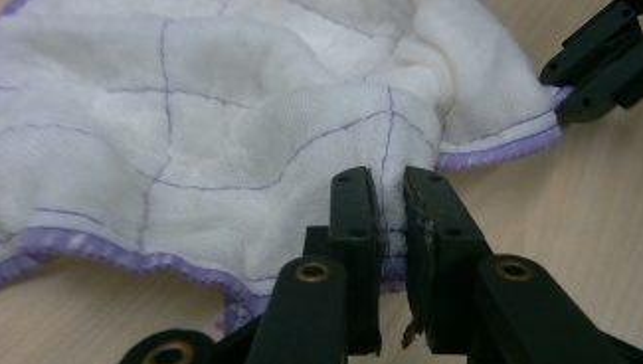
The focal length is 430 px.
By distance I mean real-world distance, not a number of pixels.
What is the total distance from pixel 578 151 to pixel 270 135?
0.124 m

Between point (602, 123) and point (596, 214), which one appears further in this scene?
point (602, 123)

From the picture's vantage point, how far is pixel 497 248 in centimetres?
14.5

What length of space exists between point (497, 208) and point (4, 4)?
229mm

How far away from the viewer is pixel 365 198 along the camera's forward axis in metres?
0.089

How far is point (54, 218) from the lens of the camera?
0.360ft

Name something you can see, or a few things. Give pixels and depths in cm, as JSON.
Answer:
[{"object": "purple hem", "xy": [392, 272], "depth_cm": 9.3}]

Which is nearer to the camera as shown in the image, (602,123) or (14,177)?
(14,177)

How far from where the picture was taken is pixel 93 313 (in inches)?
5.22

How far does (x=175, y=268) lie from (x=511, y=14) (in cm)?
19.2

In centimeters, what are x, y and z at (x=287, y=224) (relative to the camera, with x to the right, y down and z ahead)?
(-0.9, 1.1, 11.4)

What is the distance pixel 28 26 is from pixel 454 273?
0.614 ft

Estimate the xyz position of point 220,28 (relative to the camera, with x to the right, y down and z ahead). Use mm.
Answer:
(-39, -59, 167)

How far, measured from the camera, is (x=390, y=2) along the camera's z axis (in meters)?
0.169

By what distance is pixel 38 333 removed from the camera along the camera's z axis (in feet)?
0.426

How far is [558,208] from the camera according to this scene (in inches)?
6.00

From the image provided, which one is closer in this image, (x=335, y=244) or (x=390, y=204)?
(x=335, y=244)

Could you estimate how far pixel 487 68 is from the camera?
132 mm
